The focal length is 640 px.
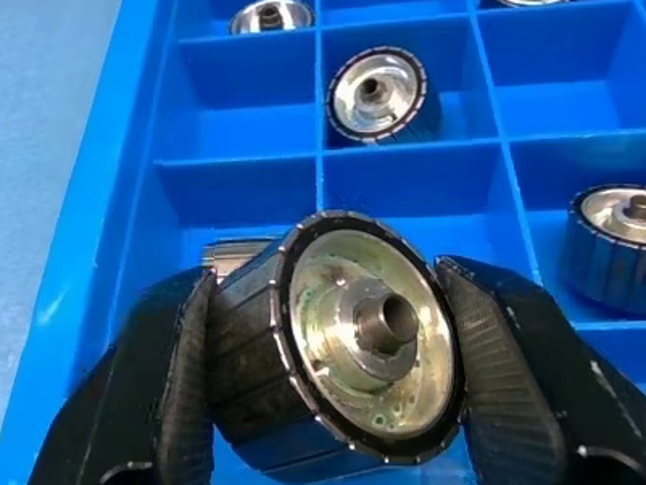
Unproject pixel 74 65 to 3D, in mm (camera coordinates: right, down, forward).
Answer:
(-118, -84, 287)

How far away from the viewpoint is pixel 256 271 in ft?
0.305

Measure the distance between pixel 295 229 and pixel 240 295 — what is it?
13mm

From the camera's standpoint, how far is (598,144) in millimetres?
175

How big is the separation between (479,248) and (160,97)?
4.05 inches

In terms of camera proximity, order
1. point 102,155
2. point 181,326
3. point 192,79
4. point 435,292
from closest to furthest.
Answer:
point 181,326 < point 435,292 < point 102,155 < point 192,79

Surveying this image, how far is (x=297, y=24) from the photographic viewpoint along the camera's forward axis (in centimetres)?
22.1

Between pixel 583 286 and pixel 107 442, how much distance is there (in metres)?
0.142

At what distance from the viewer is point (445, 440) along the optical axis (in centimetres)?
9.1

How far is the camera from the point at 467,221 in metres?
0.196

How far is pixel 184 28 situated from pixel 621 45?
0.143 metres

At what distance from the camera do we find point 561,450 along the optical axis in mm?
67

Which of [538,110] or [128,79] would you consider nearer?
[128,79]

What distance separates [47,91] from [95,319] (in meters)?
0.193

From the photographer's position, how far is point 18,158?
0.842ft

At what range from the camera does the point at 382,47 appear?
0.652ft

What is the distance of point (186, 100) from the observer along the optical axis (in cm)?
20.7

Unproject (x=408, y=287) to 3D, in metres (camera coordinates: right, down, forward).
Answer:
(0.013, 0.007, 0.103)

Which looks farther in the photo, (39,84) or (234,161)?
(39,84)

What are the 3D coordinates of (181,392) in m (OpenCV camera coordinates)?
(-0.017, 0.018, 0.075)

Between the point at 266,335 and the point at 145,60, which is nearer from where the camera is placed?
the point at 266,335

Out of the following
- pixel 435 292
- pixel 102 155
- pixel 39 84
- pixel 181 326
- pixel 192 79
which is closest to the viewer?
pixel 181 326

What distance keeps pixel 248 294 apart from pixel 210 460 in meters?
0.026
